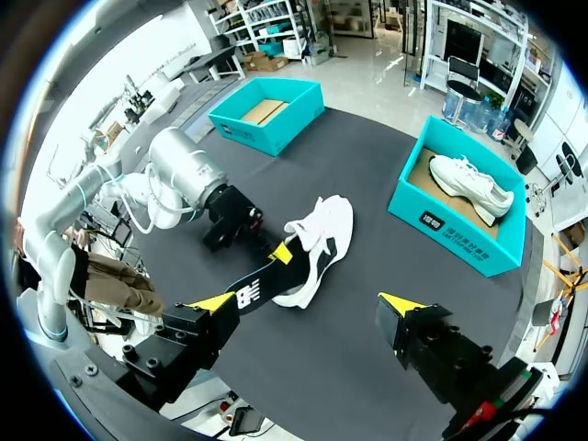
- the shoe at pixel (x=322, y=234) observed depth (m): 0.39
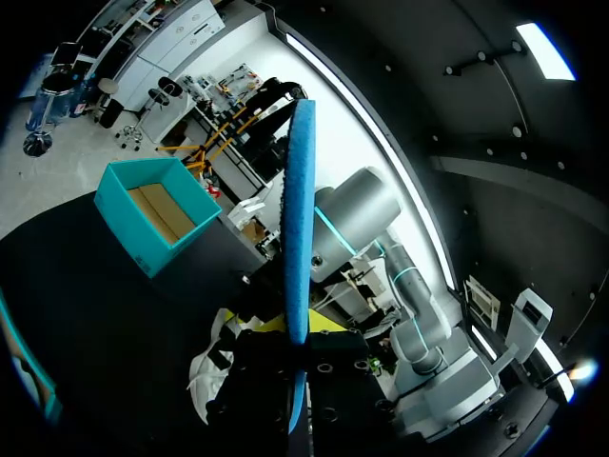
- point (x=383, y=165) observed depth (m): 3.07
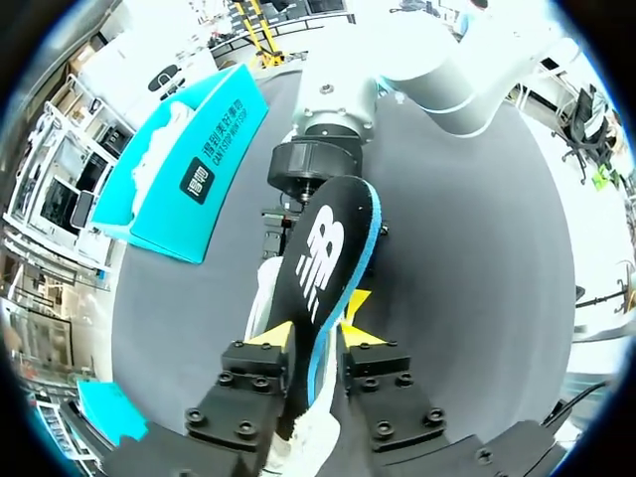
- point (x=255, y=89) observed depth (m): 0.34
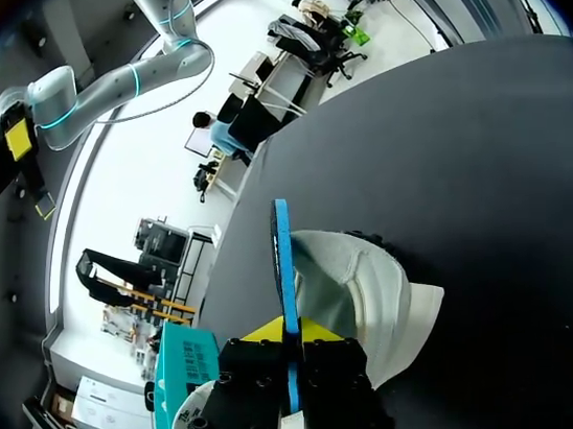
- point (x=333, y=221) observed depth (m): 0.29
